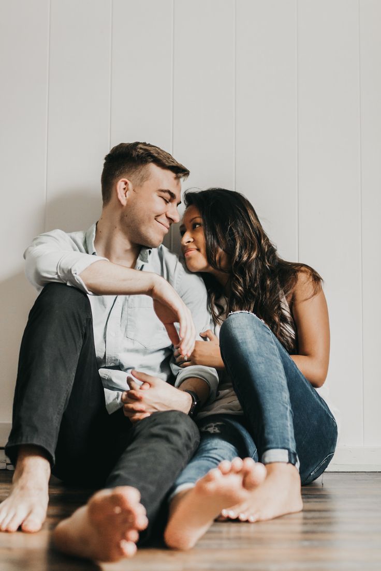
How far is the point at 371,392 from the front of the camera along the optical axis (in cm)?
173

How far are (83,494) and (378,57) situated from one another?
1690 mm

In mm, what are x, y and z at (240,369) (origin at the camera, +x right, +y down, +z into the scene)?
(109, 180, 1120)

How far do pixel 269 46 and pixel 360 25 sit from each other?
333 mm

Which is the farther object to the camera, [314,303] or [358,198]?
[358,198]

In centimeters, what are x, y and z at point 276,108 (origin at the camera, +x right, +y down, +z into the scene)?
(30, -61, 180)

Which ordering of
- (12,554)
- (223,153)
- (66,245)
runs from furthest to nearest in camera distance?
(223,153) → (66,245) → (12,554)

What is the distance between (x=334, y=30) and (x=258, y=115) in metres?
0.41

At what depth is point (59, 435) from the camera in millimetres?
1206

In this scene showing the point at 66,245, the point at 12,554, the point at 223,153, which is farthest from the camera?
the point at 223,153

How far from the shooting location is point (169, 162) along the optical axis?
5.18 ft

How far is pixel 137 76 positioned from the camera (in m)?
1.79

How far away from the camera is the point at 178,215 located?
5.36 ft

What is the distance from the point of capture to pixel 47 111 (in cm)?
179

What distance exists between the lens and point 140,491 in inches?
32.3

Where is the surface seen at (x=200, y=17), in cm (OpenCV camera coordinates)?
(4, -93, 180)

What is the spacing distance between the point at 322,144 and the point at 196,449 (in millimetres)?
1179

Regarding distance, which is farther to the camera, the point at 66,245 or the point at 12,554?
the point at 66,245

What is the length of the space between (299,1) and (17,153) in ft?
3.67

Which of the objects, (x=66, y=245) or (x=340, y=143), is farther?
(x=340, y=143)

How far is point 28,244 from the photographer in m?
1.76

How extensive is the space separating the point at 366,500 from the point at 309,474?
0.47ft

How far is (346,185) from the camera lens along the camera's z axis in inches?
70.5
